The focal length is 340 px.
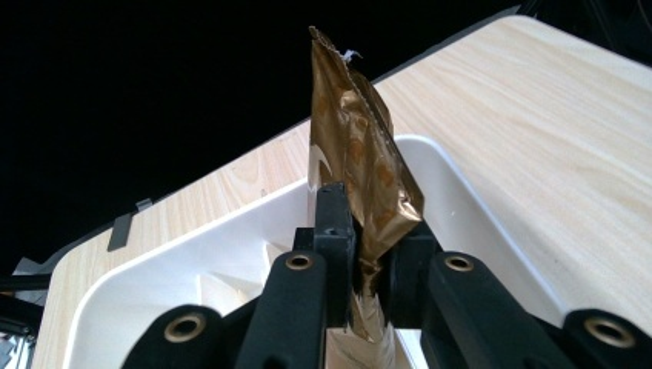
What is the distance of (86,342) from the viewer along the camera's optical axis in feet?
0.634

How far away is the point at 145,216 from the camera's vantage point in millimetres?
377

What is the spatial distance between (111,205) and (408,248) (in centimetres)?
125.2

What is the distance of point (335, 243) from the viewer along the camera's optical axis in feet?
0.256

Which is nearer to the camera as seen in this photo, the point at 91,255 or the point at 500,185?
the point at 500,185

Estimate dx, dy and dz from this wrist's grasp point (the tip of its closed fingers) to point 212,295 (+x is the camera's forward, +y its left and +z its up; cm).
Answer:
(11.4, 8.5, -6.9)

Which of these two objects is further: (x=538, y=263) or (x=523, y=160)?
(x=523, y=160)

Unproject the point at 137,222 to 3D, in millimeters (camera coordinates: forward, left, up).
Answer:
(375, 212, -43)

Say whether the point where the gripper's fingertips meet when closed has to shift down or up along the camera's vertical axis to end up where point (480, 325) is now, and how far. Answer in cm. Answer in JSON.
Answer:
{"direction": "down", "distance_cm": 1.6}

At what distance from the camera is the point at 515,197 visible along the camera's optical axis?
9.95 inches

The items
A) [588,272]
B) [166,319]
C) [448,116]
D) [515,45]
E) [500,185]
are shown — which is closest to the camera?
[166,319]

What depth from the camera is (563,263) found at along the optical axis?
21.6 centimetres

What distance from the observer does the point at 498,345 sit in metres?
0.050

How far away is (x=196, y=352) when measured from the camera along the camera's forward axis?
5.1 cm

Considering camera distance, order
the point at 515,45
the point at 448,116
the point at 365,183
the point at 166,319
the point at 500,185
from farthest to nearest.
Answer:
the point at 515,45 → the point at 448,116 → the point at 500,185 → the point at 365,183 → the point at 166,319

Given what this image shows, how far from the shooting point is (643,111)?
0.261m

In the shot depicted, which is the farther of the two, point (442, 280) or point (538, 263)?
point (538, 263)

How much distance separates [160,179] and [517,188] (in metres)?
1.072

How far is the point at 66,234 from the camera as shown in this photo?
112.3 centimetres

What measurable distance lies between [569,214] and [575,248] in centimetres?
2.6

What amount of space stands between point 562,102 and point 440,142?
0.354 ft

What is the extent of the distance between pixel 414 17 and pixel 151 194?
1.003 m

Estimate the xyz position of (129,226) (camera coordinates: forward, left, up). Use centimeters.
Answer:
(37.4, 22.0, -4.8)

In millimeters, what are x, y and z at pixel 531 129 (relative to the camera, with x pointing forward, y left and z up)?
(283, -175, 46)

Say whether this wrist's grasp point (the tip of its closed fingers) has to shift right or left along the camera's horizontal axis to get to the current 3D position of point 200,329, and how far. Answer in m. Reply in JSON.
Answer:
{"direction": "left", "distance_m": 0.030}

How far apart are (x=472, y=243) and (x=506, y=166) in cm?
10.5

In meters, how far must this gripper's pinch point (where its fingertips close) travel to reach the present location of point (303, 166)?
0.232
